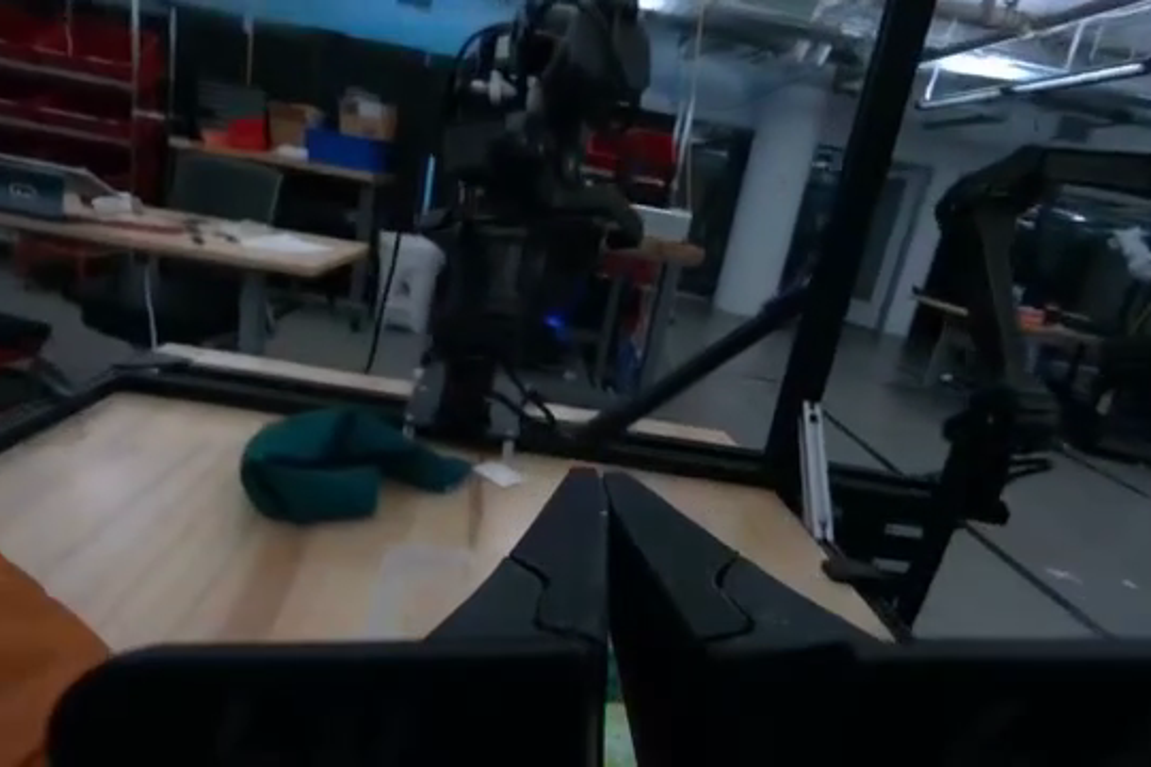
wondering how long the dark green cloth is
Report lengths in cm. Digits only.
17.7
